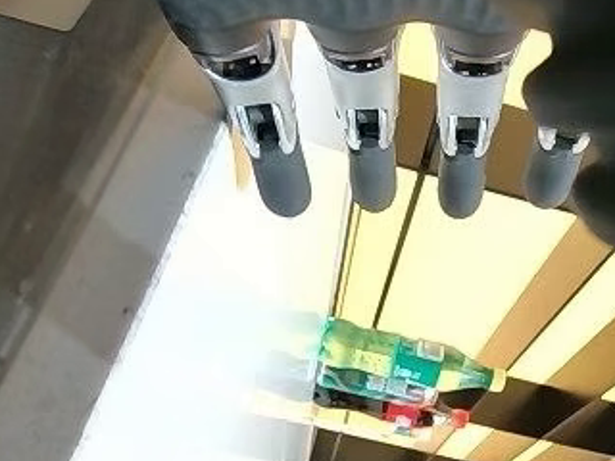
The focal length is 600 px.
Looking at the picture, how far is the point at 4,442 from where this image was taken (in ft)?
0.266

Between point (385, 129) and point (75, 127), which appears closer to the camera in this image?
point (75, 127)

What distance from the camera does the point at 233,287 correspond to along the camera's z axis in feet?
0.547

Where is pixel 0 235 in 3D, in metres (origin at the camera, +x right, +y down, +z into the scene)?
(-0.041, 0.001, 0.090)

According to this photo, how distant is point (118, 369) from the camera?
0.090 metres

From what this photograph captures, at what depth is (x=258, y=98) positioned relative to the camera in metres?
0.124

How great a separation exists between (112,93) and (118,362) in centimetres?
4.6

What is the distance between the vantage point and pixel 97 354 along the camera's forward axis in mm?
89

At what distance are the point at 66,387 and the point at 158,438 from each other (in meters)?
0.040

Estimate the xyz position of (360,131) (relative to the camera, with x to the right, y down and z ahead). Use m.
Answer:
(0.014, -0.025, 0.163)

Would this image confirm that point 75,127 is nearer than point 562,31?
No

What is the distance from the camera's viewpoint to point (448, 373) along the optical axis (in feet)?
2.151

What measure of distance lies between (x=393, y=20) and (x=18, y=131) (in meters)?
0.077

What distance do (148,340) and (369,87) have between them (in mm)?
74

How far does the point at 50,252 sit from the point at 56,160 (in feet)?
0.051

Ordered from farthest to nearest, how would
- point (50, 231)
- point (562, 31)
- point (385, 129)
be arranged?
point (385, 129), point (50, 231), point (562, 31)

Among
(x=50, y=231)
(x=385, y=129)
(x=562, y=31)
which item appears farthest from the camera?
(x=385, y=129)

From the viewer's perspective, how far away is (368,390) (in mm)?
705

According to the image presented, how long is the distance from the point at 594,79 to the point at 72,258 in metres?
0.074

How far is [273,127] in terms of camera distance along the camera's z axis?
5.37 inches

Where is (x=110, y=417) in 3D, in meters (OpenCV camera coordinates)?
(-0.029, 0.028, 0.091)

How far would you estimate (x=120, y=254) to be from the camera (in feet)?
0.321

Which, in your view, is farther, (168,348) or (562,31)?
(168,348)
